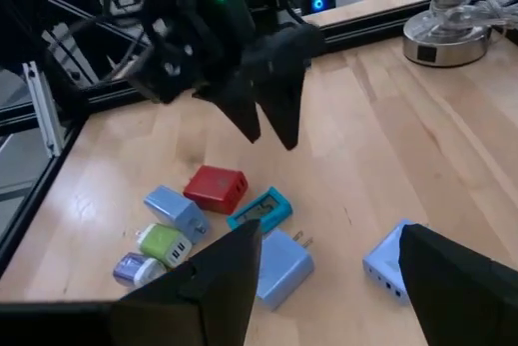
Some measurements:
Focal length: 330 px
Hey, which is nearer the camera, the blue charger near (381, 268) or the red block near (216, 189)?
blue charger
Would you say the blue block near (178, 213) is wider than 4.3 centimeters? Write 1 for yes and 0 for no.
0
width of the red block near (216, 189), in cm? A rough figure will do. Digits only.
6
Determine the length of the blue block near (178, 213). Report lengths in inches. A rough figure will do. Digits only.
3
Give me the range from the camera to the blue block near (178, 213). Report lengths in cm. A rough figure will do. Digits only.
31
